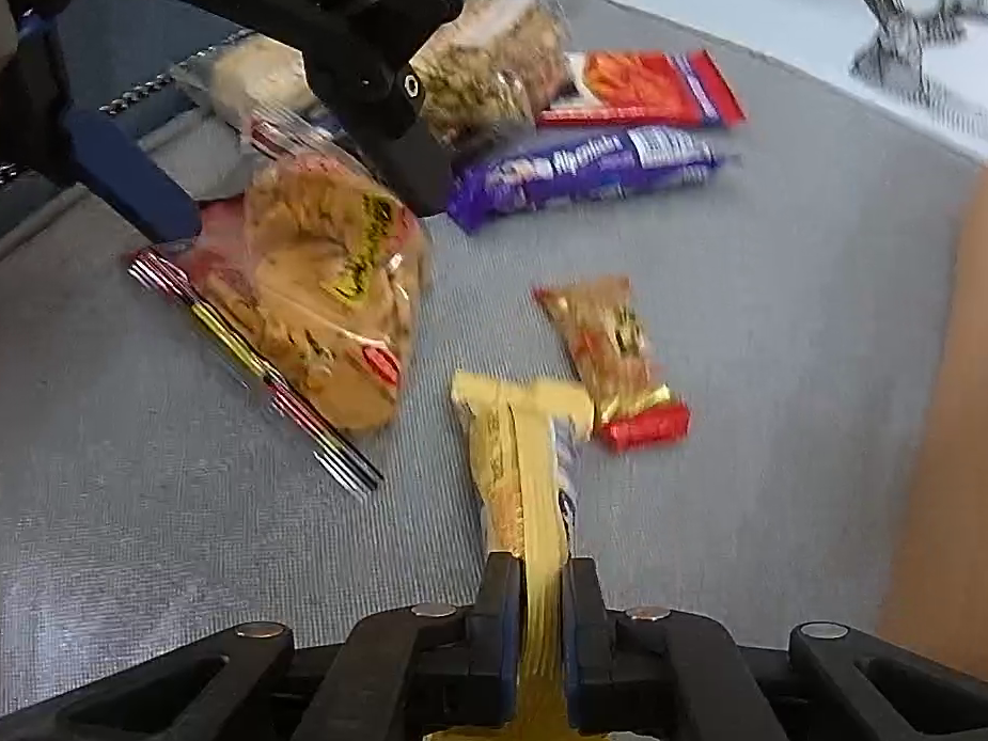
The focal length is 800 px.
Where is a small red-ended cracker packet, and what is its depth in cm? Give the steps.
Pixel: (594, 315)
Endpoints: (579, 376), (650, 345)
Size in pixels = √((650 − 579)² + (376 − 345)²) = 77 px
Real size ≈ 2.3 cm
Depth = focal length × real size / size in pixels = 800 × 2.3 / 77 = 23.9 cm
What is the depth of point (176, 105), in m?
0.296
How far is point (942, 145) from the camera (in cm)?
38.9
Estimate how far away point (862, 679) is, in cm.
7.6
